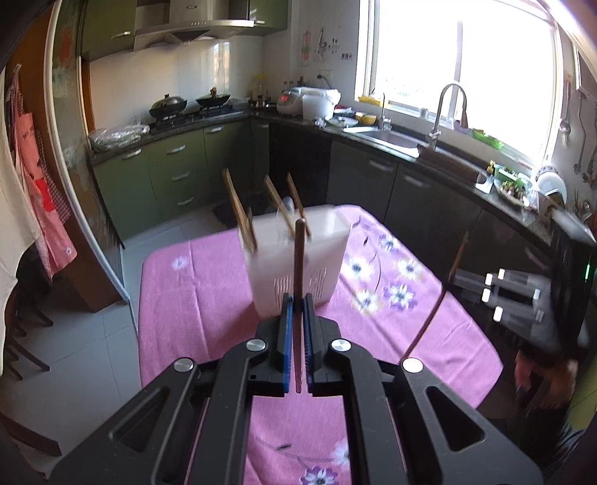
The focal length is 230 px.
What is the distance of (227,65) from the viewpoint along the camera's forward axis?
1.659m

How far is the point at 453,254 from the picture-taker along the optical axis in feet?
2.675

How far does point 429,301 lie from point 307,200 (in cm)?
121.8

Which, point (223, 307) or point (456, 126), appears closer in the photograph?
point (223, 307)

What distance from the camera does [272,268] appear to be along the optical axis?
0.955 feet

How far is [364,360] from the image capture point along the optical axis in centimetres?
7.1

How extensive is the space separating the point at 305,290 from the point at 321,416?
0.629 feet

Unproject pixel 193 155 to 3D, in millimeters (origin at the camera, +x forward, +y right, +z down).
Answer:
(1527, -781, -680)

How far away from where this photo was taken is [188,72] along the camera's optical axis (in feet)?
4.834

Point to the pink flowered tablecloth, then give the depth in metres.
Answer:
(194,291), 0.402 metres

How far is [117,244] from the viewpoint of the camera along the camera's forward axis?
4.554 ft

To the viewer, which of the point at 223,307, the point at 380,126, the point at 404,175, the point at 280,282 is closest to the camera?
the point at 280,282

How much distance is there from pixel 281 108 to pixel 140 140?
1.045m

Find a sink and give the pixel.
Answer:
(388, 138)

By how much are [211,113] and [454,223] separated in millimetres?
1889

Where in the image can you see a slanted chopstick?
(430, 316)

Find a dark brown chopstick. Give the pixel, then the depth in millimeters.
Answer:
(299, 257), 115 millimeters

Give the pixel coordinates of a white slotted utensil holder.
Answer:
[325,243]

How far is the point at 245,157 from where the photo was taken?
1.837m

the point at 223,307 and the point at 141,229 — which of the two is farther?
the point at 141,229

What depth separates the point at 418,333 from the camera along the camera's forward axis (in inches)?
13.17

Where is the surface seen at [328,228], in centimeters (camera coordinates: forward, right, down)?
(31.4, 4.4, -2.2)
